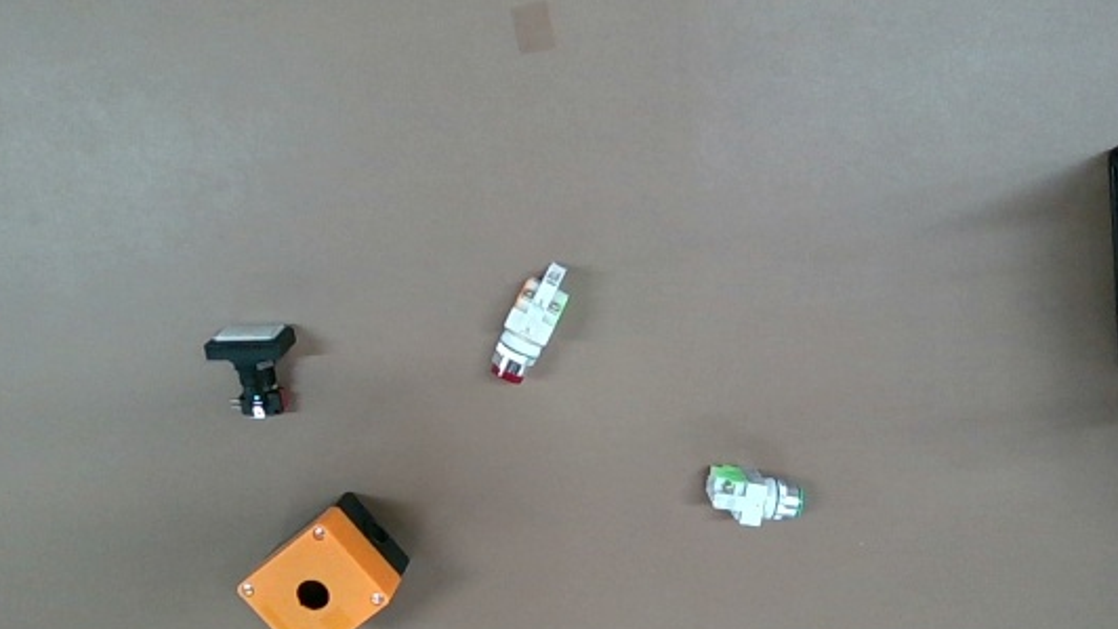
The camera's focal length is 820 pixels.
Hey, how wide's the orange box at (337, 573)?
[1] 96 millimetres
[2] 313 millimetres
[3] 53 millimetres
[4] 174 millimetres
1
How far does the camera sit from the orange box at (337, 573)?
[1] 530 millimetres
[2] 279 millimetres
1
